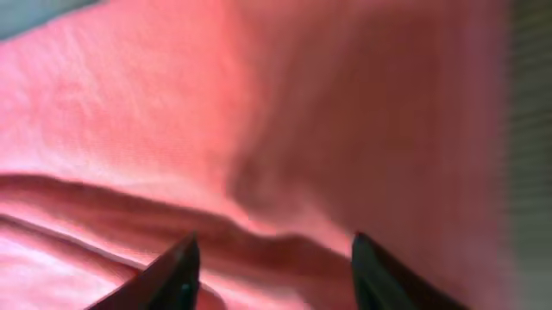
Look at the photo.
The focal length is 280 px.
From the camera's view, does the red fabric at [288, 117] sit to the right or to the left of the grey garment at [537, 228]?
left
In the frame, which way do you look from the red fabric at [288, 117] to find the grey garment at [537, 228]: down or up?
down
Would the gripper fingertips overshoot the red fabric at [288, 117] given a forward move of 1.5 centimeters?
No.
